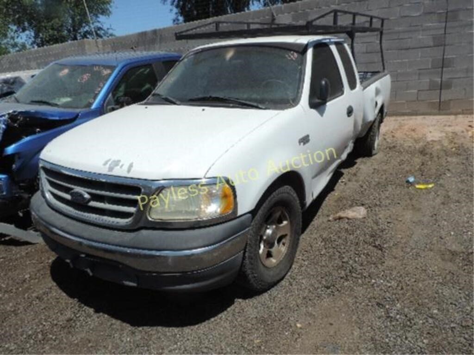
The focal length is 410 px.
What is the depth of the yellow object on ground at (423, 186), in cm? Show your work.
Opposite edges: (414, 186), (434, 185)
True size ~ 24.6 cm
Size in the image = sqrt((434 - 414)**2 + (186 - 185)**2) = 20 px
Depth = focal length * true size / size in the image = 410 * 24.6 / 20 = 504.3 cm
